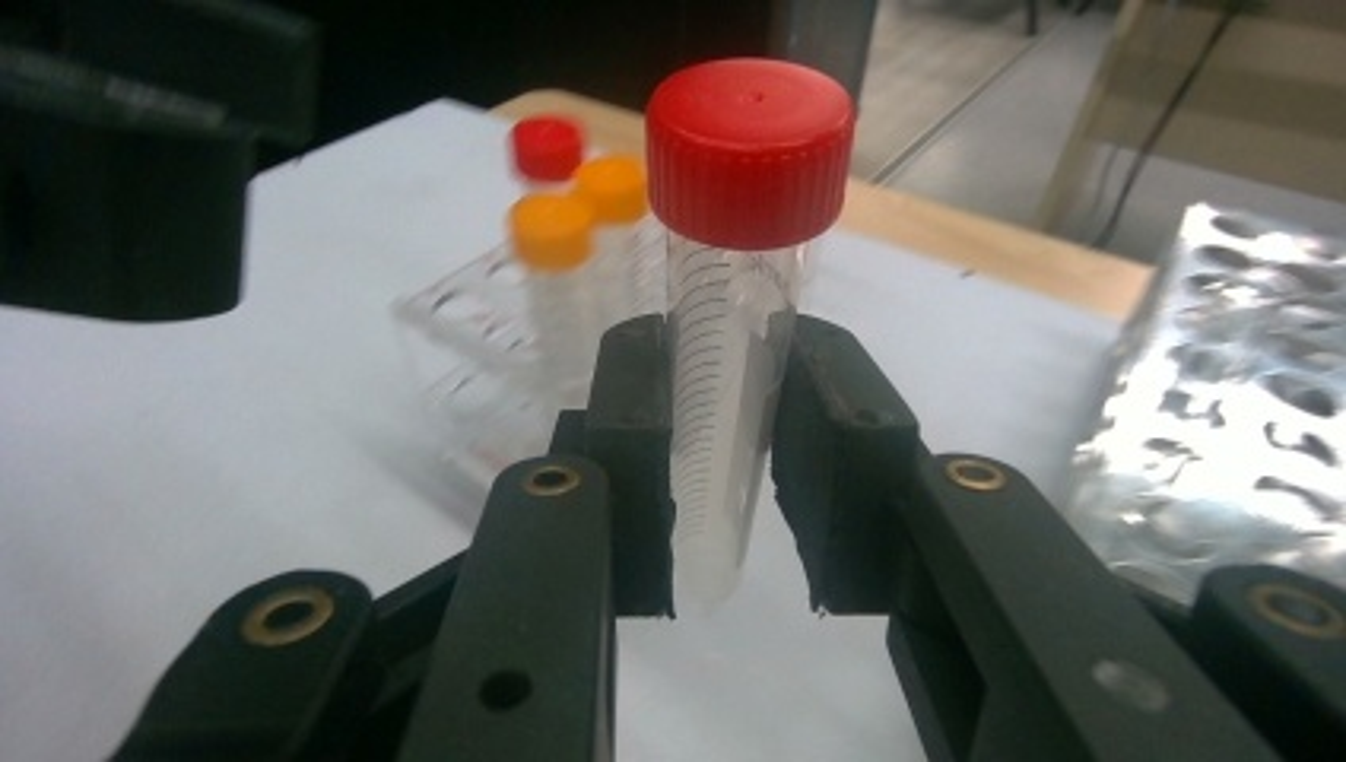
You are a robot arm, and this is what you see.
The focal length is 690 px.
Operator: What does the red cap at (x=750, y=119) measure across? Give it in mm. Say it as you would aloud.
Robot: nineteen millimetres
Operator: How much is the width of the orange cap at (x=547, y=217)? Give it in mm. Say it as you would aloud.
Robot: nineteen millimetres
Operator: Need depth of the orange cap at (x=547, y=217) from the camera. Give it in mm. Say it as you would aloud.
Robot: one hundred sixty-six millimetres
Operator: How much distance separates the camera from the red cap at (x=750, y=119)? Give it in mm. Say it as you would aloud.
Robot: sixty-two millimetres
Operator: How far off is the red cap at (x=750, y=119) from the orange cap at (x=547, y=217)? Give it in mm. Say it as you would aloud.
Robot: one hundred eleven millimetres
